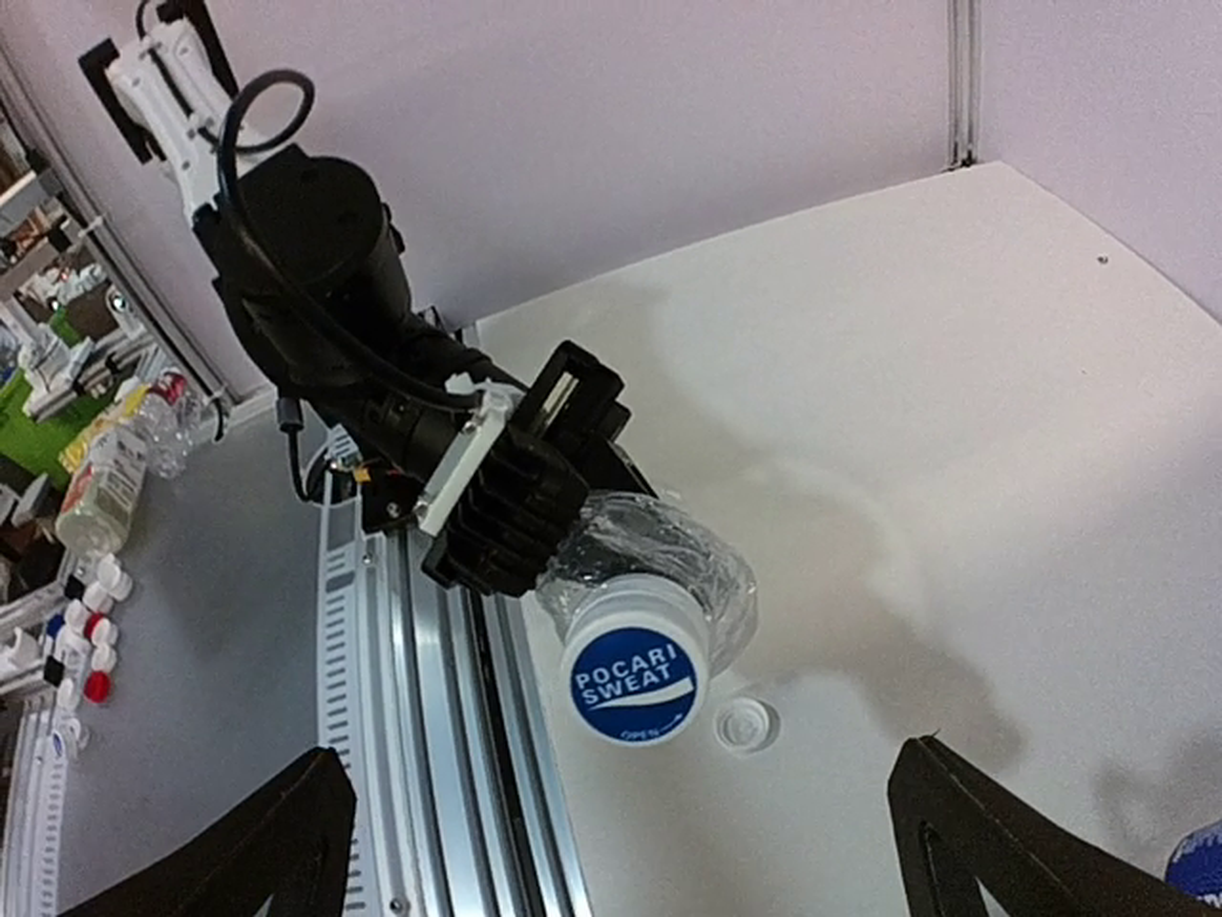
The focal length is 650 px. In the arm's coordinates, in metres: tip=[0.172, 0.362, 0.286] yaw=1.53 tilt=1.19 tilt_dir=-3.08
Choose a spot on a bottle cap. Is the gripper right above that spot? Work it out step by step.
Bottle cap: pixel (634, 663)
Going straight down, the gripper lands at: (748, 891)
Offset right in the picture ≈ 0.001 m
Offset up in the picture ≈ 0.026 m
Picture right, in the arm's axes = (cos(yaw), sin(yaw)) = (cos(1.53), sin(1.53)) = (0.041, 0.999)
Picture up, in the arm's axes = (-sin(yaw), cos(yaw)) = (-0.999, 0.041)
Move = offset right × picture right + offset up × picture up = 0.001 × (0.041, 0.999) + 0.026 × (-0.999, 0.041) = (-0.026, 0.002) m
Goal = tip + move = (0.172, 0.362) + (-0.026, 0.002) = (0.146, 0.364) m
Length of the move = √((-0.026)² + 0.002²) = 0.026 m
Lined up (within 0.02 m)? 0.026 ≥ 0.02, so no
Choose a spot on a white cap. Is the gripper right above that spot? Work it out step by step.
White cap: pixel (745, 726)
Going straight down, the gripper lands at: (748, 891)
Offset right in the picture ≈ 0.007 m
Offset up in the picture ≈ 0.097 m
Picture right, in the arm's axes = (cos(yaw), sin(yaw)) = (cos(1.53), sin(1.53)) = (0.041, 0.999)
Picture up, in the arm's axes = (-sin(yaw), cos(yaw)) = (-0.999, 0.041)
Move = offset right × picture right + offset up × picture up = 0.007 × (0.041, 0.999) + 0.097 × (-0.999, 0.041) = (-0.097, 0.011) m
Goal = tip + move = (0.172, 0.362) + (-0.097, 0.011) = (0.075, 0.373) m
Length of the move = √((-0.097)² + 0.011²) = 0.098 m
Lined up (within 0.02 m)? 0.098 ≥ 0.02, so no
